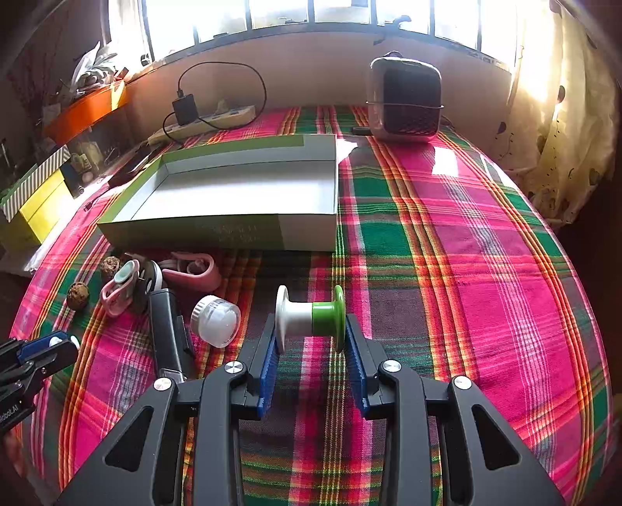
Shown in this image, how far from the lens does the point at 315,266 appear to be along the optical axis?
16.8cm

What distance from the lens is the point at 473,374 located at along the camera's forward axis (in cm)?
10.5

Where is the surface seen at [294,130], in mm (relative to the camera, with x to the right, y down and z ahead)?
(-25, -221, 362)

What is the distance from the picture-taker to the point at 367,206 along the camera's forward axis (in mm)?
210

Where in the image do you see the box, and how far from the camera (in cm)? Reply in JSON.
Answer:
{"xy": [233, 195], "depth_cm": 23.3}

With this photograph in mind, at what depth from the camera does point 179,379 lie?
96mm

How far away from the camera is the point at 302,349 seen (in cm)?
13.0

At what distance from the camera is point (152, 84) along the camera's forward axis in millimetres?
402

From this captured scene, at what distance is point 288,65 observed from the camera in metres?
0.407

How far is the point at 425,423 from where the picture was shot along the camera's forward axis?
47 millimetres

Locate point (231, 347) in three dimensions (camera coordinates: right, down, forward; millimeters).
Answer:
(-47, 52, 132)

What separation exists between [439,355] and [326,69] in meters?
0.572

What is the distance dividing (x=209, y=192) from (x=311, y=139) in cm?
12.8

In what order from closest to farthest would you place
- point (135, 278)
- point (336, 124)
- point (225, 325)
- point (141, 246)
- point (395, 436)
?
point (395, 436), point (225, 325), point (135, 278), point (141, 246), point (336, 124)

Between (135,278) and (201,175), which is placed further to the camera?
(201,175)

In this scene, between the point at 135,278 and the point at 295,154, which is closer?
the point at 135,278

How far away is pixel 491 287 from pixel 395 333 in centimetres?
9.1

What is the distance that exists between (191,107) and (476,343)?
61.0 centimetres
